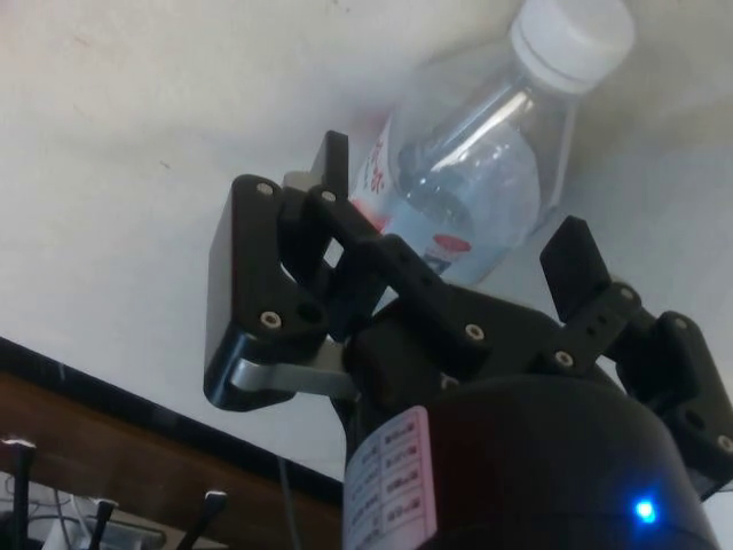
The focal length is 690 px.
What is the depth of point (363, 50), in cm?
25.8
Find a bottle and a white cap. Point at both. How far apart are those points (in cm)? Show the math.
Bottle: pixel (462, 174), depth ≈ 22.3 cm
White cap: pixel (570, 42), depth ≈ 19.1 cm
Offset in the image plane ≈ 3.9 cm
Depth offset = 22.3 − 19.1 = 3.2 cm
Total distance = √(offset in the image plane² + depth offset²) = √(3.9² + 3.2²) = 5.0 cm
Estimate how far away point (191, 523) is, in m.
1.146
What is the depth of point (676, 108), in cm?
26.1
